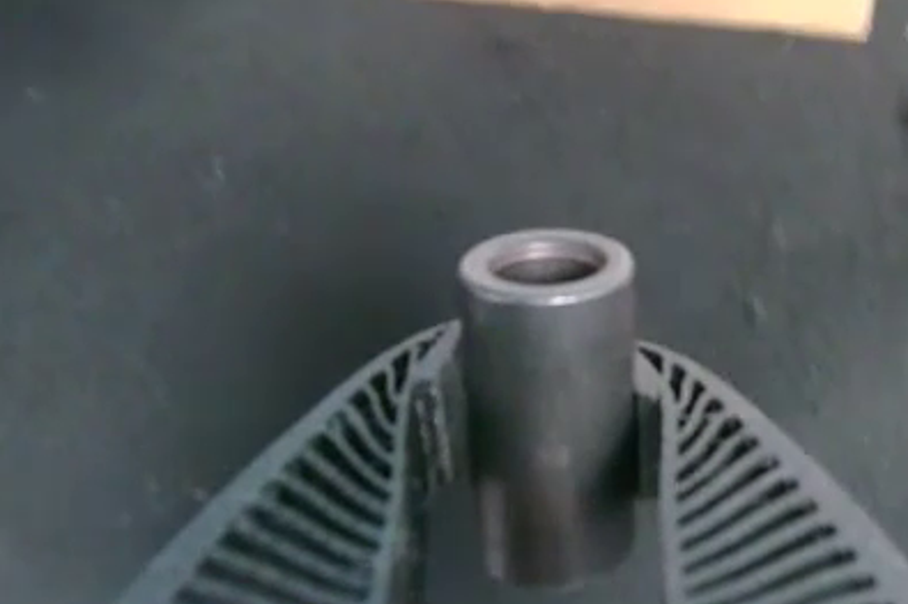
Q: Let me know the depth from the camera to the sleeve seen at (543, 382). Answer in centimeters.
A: around 11.2 cm
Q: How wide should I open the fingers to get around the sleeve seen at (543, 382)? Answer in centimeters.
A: around 1.9 cm
